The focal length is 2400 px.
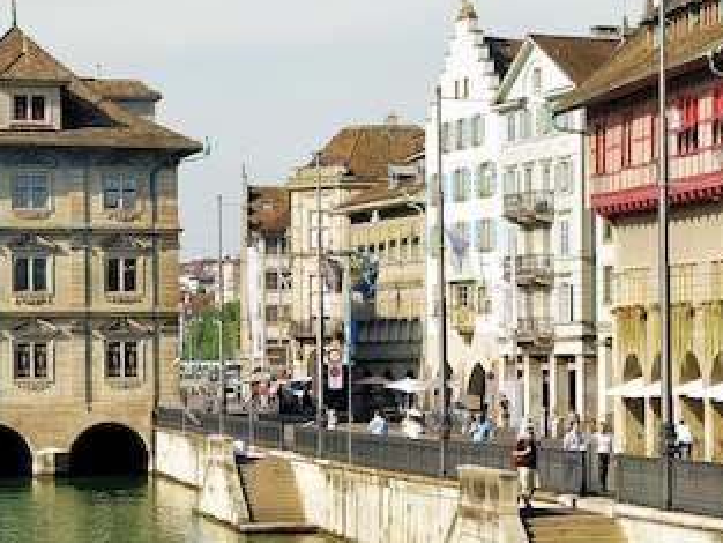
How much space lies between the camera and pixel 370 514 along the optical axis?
2596 inches

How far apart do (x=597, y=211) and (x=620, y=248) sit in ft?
6.19

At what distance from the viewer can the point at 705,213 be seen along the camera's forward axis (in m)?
70.4

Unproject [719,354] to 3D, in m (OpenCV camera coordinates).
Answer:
(10.32, 2.40, 69.46)

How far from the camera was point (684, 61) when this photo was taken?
6893 cm

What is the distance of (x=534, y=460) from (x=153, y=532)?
1160 inches

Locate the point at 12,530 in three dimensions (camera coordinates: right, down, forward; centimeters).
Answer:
(-1139, 845, 7846)

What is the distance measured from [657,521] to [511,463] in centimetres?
919

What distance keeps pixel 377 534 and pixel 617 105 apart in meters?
18.7

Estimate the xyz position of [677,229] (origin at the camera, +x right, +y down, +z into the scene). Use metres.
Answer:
(9.60, -1.26, 72.98)

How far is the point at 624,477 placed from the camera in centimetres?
4691

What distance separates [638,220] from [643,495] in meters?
30.1

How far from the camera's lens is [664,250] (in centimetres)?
4394

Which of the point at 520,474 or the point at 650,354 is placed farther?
the point at 650,354

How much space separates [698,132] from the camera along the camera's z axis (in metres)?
69.9

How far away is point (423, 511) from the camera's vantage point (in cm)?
5964

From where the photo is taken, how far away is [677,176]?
71710mm

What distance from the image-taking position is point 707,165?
69.2m

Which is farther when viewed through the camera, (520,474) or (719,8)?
(719,8)

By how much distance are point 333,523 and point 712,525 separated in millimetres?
30761

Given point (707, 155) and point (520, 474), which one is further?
point (707, 155)
